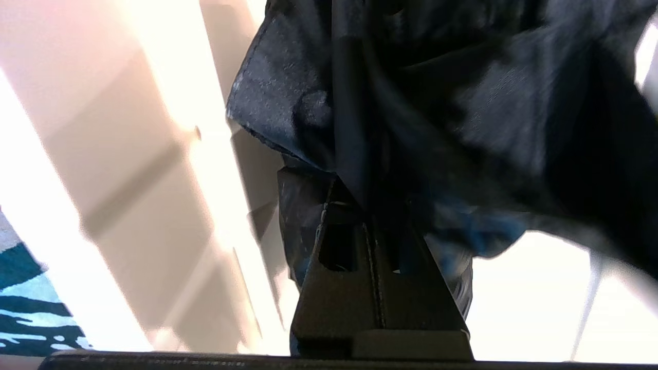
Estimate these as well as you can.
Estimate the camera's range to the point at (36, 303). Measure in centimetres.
83.4
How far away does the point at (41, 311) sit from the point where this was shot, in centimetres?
84.3
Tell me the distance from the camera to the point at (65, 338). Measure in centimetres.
88.1
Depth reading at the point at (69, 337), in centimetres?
87.6
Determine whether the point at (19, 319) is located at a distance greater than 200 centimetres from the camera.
No
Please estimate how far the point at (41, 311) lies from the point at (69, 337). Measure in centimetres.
10.0
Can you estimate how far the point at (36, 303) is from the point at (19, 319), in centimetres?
9.9
